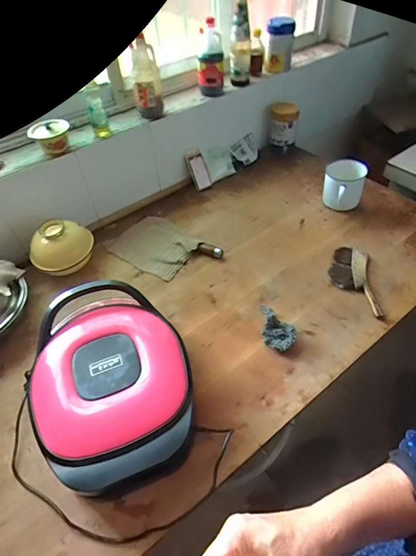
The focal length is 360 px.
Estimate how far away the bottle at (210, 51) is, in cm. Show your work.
Edges: (209, 16), (212, 97)
Real size ≈ 28.2 cm
Apparent size = √((212 - 209)² + (97 - 16)²) = 81 px
Distance from the camera = focal length × real size / apparent size = 360 × 28.2 / 81 = 125.3 cm
